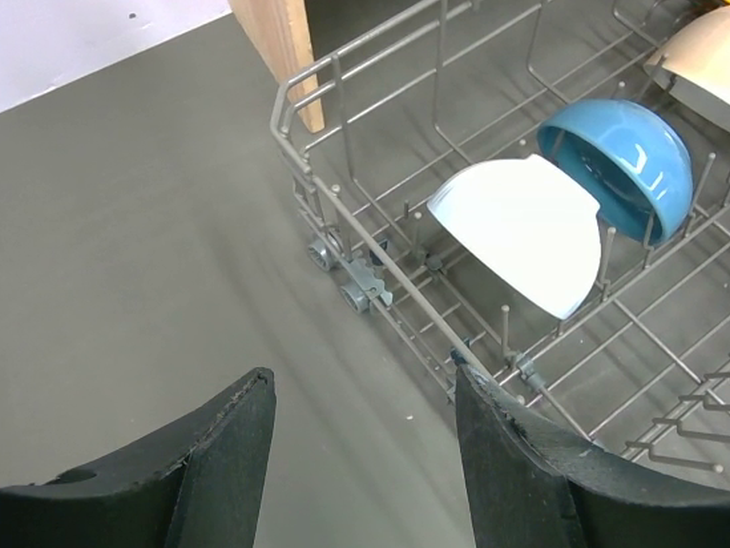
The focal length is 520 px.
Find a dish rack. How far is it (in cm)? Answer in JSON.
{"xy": [661, 371], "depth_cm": 39.1}
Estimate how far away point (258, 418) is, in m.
0.127
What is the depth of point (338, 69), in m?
0.329
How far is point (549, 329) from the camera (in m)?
0.408
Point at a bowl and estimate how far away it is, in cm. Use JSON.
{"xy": [613, 145], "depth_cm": 31.1}
